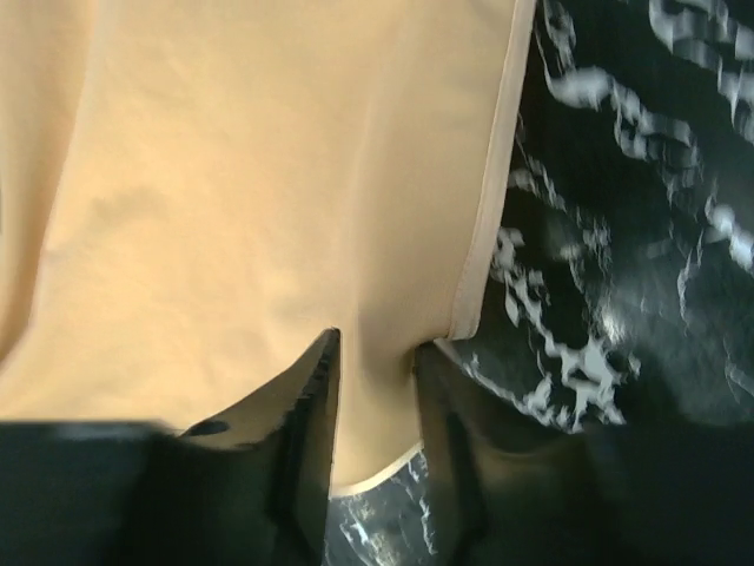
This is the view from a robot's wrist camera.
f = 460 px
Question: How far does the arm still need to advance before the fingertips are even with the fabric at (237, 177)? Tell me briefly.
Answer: Approx. 13.0 centimetres.

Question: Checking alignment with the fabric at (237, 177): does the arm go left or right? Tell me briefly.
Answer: I'm going with left.

